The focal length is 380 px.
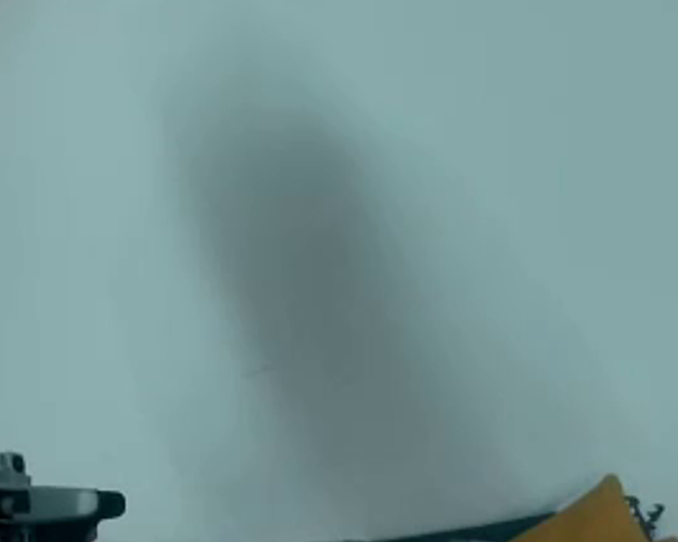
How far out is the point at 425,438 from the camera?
1.683 ft

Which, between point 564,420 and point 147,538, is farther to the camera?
point 147,538

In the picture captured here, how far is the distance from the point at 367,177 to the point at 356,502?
0.508m

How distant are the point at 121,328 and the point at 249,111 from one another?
44.0 centimetres

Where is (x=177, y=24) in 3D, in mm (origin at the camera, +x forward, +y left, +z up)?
(554, 249, 378)

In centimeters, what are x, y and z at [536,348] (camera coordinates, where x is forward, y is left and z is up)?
(44.5, -25.1, -9.4)

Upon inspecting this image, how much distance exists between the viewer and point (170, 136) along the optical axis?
58.1 centimetres

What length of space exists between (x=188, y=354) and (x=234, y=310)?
0.426 feet

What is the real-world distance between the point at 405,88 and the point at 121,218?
1.606 ft

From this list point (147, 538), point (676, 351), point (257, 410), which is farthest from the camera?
point (147, 538)

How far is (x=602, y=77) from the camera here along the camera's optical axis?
38.1 cm

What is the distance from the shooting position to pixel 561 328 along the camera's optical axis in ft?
1.413

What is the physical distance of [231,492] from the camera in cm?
65.6

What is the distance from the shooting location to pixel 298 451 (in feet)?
1.934

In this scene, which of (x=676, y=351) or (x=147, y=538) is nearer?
(x=676, y=351)

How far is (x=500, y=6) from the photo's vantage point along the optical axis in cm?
41.1

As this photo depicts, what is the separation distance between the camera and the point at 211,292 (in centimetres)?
59.6

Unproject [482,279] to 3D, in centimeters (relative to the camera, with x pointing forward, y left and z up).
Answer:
(46.0, -17.6, -0.7)

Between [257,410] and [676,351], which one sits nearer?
[676,351]

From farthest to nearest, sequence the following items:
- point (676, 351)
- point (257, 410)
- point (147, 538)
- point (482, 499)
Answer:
1. point (147, 538)
2. point (257, 410)
3. point (482, 499)
4. point (676, 351)

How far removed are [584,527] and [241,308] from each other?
22.53 inches

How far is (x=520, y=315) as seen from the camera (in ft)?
1.467

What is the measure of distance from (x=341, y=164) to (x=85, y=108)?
0.496 metres
